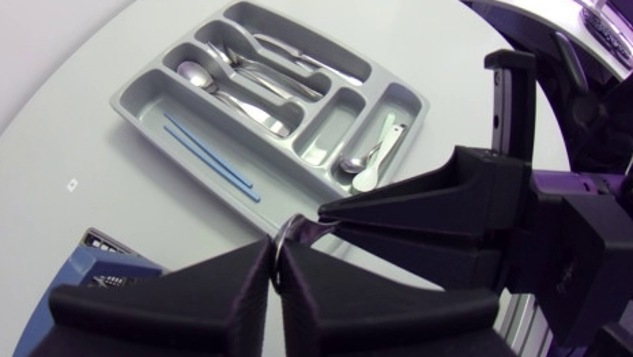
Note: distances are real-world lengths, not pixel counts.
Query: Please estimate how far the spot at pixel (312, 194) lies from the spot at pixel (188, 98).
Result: Approximately 0.208 metres
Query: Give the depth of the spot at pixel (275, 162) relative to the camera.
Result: Approximately 0.370 metres
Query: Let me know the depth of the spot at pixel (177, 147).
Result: Approximately 0.380 metres
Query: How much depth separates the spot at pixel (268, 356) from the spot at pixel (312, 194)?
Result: Approximately 0.075 metres
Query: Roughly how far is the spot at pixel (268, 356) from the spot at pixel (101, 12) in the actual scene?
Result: Approximately 0.706 metres
